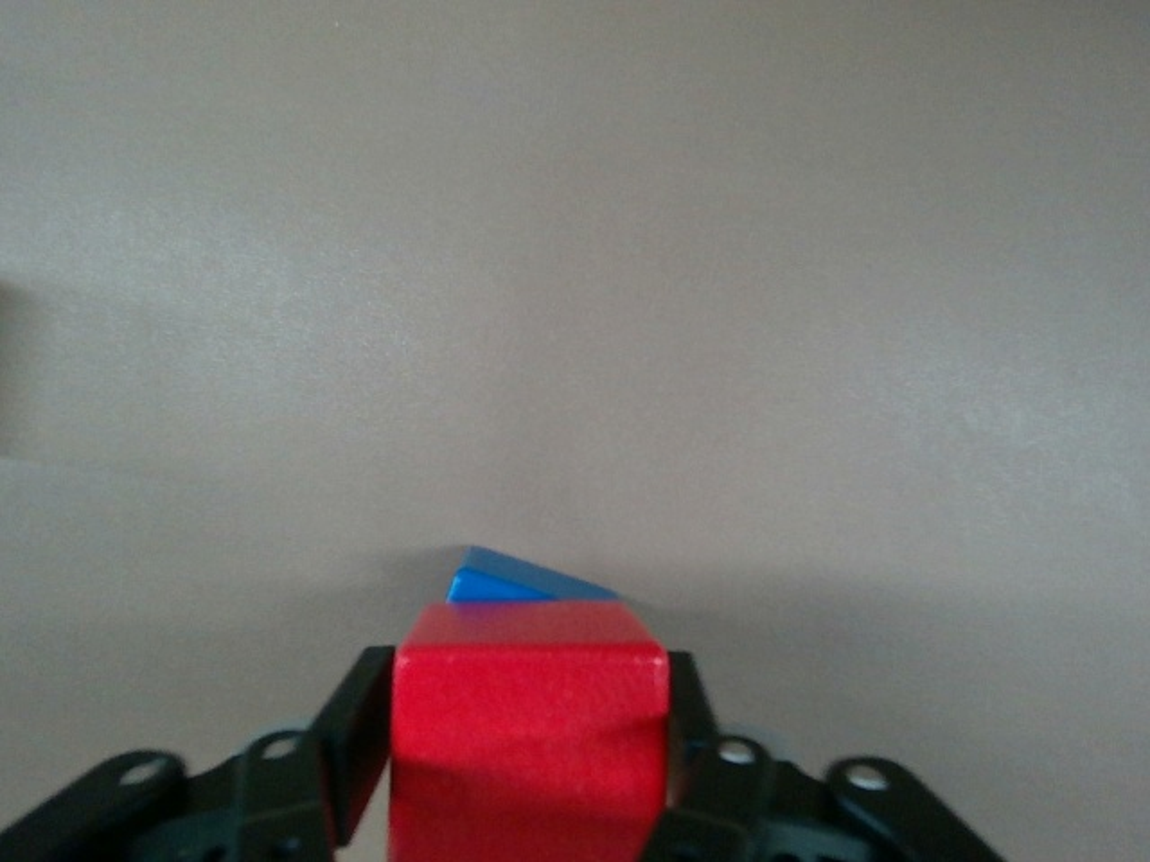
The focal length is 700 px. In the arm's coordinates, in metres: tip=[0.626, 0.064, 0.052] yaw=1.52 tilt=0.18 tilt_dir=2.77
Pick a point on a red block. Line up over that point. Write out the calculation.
Red block: at (530, 744)
Going straight down, the gripper lands at: (533, 686)
Error right in the picture ≈ -0.001 m
Error up in the picture ≈ -0.001 m
Picture right, in the arm's axes = (cos(yaw), sin(yaw)) = (cos(1.52), sin(1.52)) = (0.051, 0.999)
Picture up, in the arm's axes = (-sin(yaw), cos(yaw)) = (-0.999, 0.051)
Move = error right · picture right + error up · picture up = -0.001 · (0.051, 0.999) + (-0.001) · (-0.999, 0.051) = (0.001, -0.001) m
New position = tip + move = (0.626, 0.064) + (0.001, -0.001) = (0.627, 0.063) m
Distance to move = √(0.001² + (-0.001)²) = 0.001 m
Lined up to begin with (within 0.02 m)? 0.001 < 0.02, so yes
